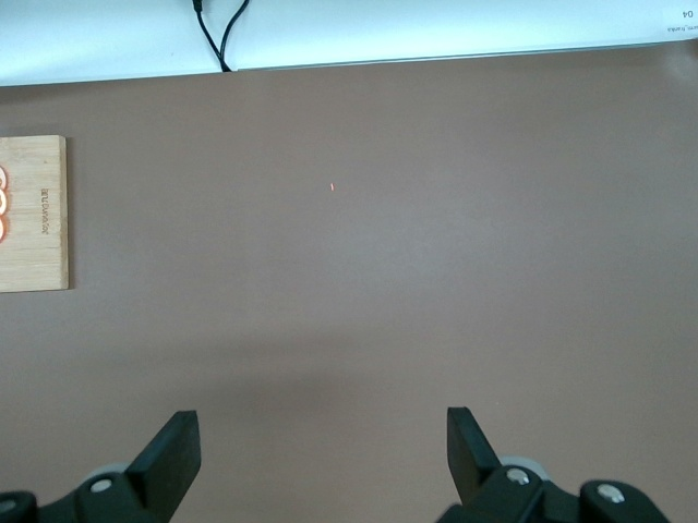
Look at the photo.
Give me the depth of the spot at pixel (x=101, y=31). 66.9cm
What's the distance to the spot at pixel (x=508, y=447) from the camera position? 62.9cm
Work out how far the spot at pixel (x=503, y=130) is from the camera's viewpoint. 65.7cm
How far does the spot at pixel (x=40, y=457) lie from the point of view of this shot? 63.4cm
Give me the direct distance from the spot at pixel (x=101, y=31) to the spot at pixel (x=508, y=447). 90.9cm
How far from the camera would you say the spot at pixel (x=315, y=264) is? 64.8cm
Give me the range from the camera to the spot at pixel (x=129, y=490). 10.2cm
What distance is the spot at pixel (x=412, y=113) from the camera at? 66.0cm
